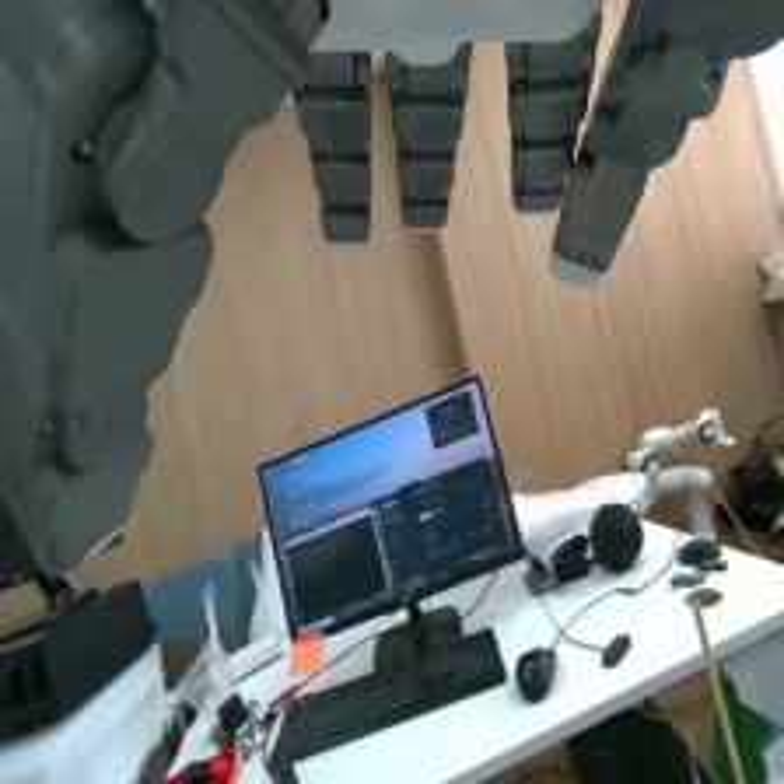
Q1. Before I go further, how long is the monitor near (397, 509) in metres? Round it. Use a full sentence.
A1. In real life, the monitor near (397, 509) is about 0.53 m long.

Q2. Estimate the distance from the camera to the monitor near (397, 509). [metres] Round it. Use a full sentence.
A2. The monitor near (397, 509) has a depth from the camera of 1.08 m.

